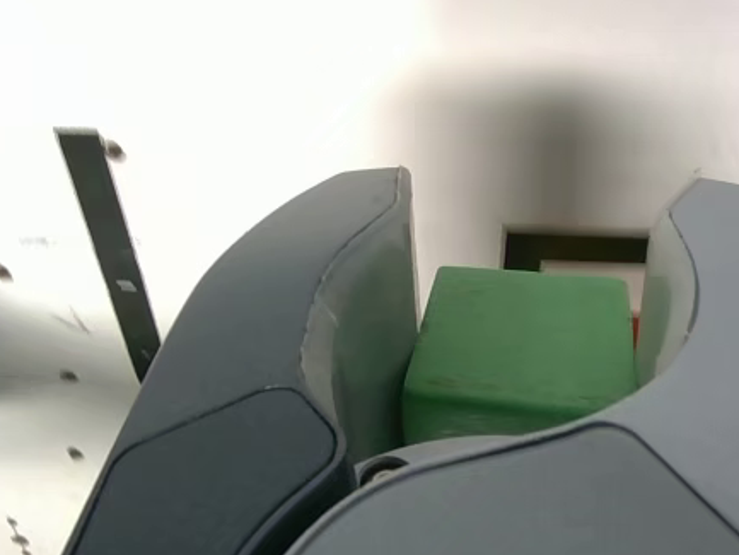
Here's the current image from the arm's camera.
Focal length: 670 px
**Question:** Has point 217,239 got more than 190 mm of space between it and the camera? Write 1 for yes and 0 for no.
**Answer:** 1

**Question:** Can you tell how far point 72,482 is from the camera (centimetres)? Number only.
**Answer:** 43.4

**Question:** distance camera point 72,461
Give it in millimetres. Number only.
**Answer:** 422

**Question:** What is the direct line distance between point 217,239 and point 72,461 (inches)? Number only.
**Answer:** 8.1

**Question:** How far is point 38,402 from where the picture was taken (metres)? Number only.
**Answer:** 0.392

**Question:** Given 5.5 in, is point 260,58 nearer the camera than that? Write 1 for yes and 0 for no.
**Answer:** 0

